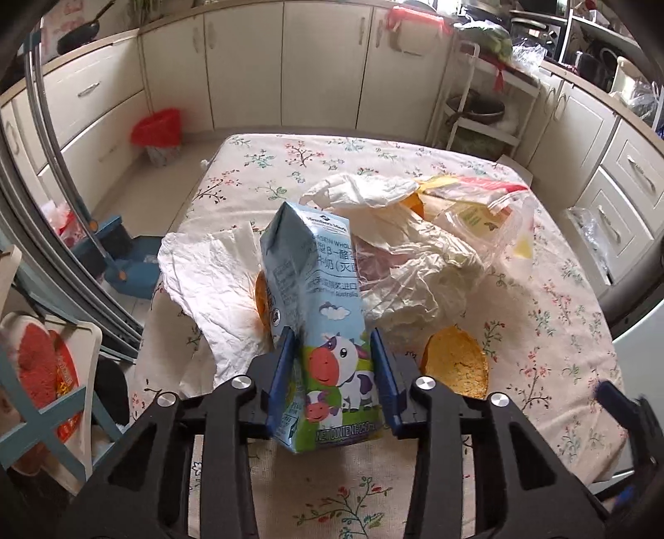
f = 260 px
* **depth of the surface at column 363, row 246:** 153 mm
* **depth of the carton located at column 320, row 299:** 108 mm
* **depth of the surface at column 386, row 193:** 161 mm
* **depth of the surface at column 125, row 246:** 554 mm
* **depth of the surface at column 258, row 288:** 155 mm
